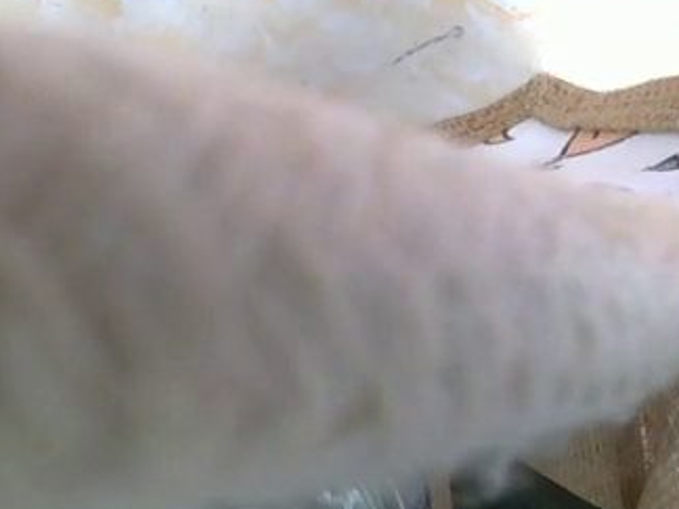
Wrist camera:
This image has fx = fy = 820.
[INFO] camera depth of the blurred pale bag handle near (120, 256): 3.3 inches
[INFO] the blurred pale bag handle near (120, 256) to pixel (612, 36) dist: 6.9 inches
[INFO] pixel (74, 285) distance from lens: 3.2 inches
